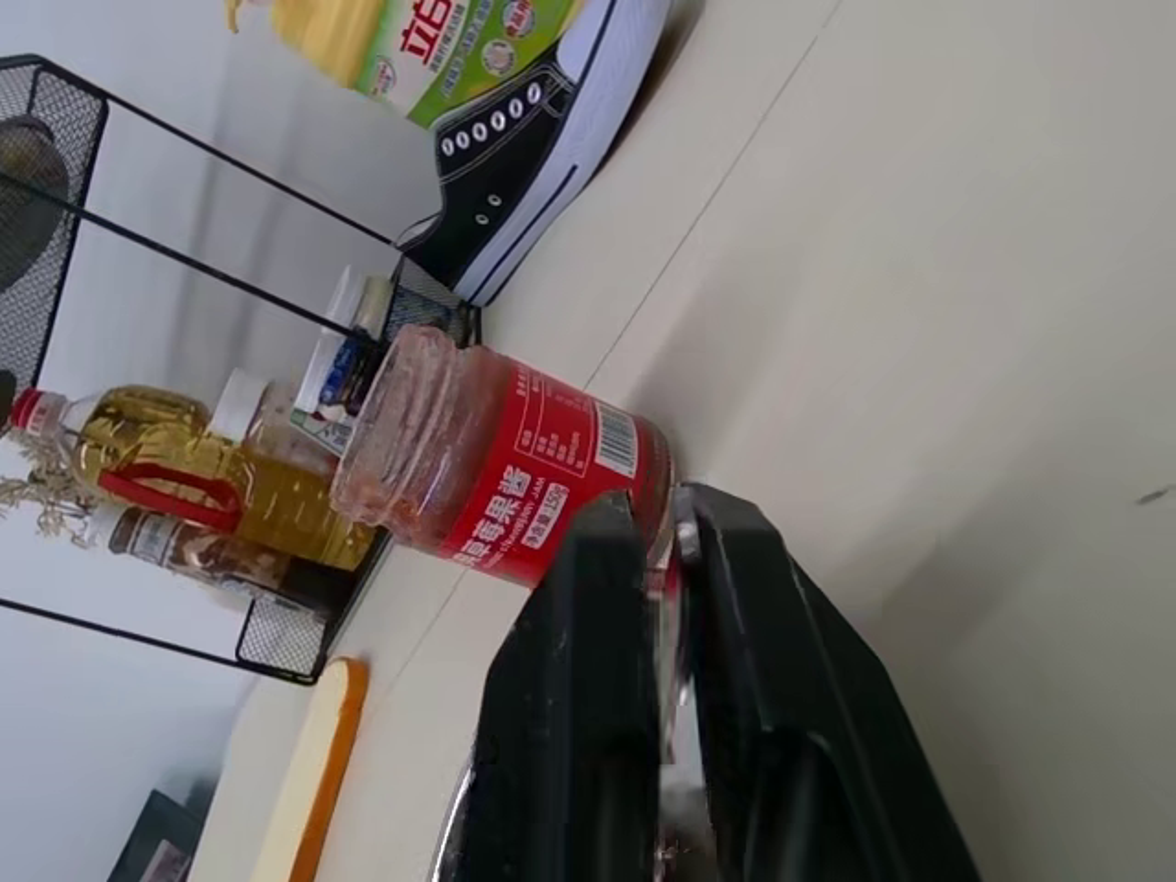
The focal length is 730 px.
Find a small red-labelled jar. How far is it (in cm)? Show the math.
Location: (474, 458)
Endpoints: (476, 566), (547, 377)
Size in the image = √((547 - 476)² + (566 - 377)²) = 202 px
Real size ≈ 5.3 cm
Distance from the camera = focal length · real size / size in the image = 730 · 5.3 / 202 = 19.2 cm
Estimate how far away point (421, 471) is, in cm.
17.6
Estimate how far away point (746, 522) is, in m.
0.082
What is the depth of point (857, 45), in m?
0.210
